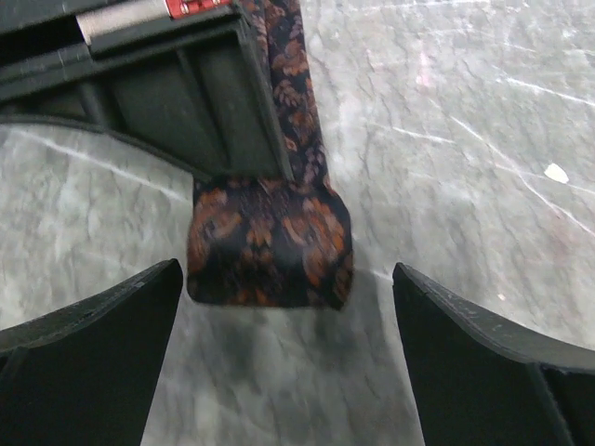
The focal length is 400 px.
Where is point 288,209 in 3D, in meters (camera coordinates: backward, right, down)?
(-0.136, -0.003, -0.005)

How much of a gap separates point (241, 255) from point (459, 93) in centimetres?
15.2

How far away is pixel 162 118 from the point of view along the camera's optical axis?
15.5 centimetres

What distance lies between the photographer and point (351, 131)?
205mm

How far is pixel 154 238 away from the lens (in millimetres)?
190

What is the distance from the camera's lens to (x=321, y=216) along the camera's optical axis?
0.135 m

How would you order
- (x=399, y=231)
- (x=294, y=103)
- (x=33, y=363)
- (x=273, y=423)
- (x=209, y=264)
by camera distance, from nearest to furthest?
(x=33, y=363), (x=209, y=264), (x=273, y=423), (x=399, y=231), (x=294, y=103)

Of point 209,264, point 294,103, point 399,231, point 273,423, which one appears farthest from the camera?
point 294,103

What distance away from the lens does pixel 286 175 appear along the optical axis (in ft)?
0.544

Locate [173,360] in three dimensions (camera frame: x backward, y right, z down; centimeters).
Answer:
(-16.8, -5.2, 5.8)

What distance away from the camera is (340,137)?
204mm

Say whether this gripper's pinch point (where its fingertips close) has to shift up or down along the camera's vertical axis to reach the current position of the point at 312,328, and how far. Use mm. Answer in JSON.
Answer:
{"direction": "down", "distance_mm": 26}

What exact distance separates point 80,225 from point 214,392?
4.09 inches

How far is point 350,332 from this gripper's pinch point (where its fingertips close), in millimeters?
43

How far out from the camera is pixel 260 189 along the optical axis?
5.64 inches

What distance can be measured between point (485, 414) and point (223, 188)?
0.347 feet

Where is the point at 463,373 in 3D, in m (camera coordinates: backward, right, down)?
(-0.086, 0.036, 0.033)

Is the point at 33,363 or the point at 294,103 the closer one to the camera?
the point at 33,363

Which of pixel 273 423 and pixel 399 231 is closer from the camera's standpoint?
pixel 273 423

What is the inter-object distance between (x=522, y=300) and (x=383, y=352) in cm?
6.4

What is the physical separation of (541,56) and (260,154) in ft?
0.556

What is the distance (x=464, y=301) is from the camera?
0.339 feet

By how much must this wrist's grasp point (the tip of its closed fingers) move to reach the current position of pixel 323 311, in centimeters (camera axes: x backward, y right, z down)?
(-2.3, 1.6, 2.0)

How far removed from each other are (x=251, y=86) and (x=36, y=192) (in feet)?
0.434

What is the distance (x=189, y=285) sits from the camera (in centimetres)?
14.0

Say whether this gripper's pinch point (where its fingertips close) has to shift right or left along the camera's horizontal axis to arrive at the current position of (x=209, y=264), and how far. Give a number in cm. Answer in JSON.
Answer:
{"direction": "left", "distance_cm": 2.5}

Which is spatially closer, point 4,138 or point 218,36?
point 218,36
